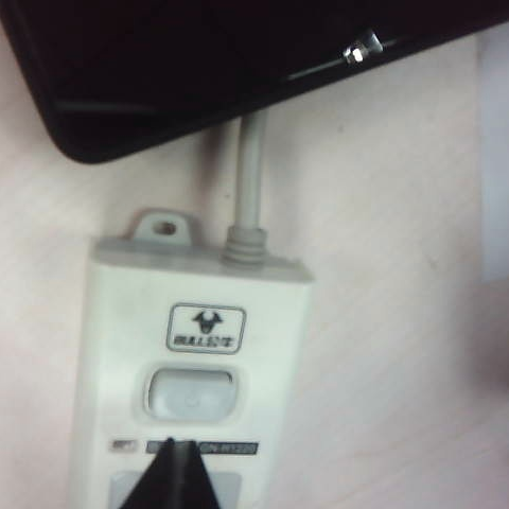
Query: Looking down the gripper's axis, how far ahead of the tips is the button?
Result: about 2.5 cm
